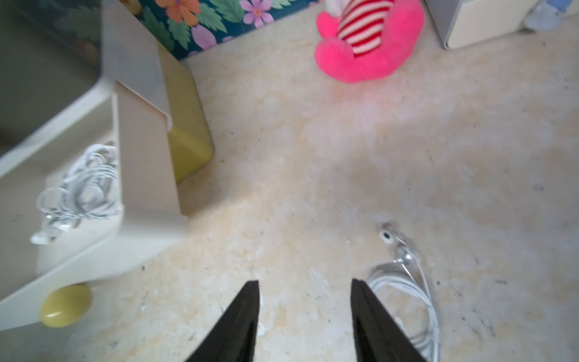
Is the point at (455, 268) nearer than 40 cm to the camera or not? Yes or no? yes
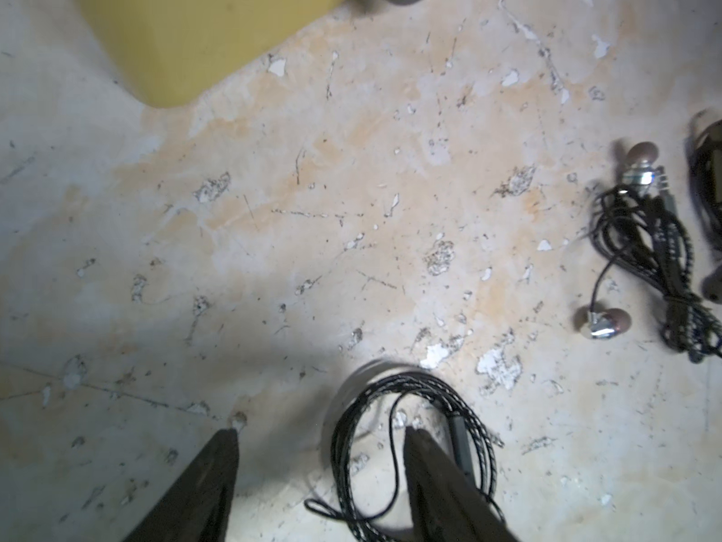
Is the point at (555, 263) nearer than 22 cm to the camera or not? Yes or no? yes
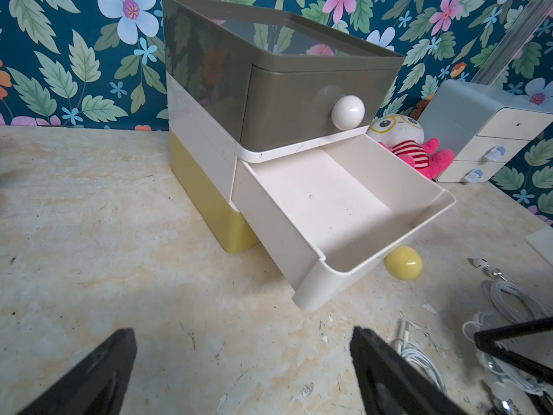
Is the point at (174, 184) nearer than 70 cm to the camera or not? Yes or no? yes
